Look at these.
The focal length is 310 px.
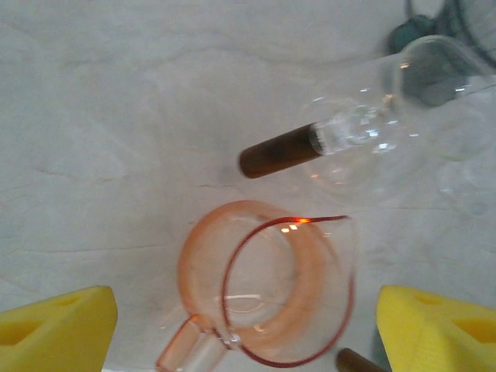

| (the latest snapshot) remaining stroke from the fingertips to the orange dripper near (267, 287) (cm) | 11.3 |
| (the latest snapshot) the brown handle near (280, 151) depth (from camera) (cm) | 18.4 |
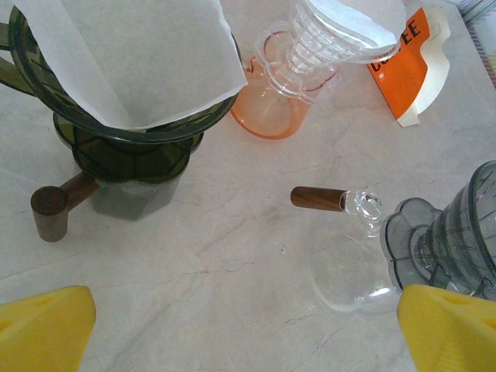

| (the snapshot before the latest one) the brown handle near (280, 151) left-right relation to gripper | right |
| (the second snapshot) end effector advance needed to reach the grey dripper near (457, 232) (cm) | 8.9 |
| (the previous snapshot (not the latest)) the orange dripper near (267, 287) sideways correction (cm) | right by 1.9 |
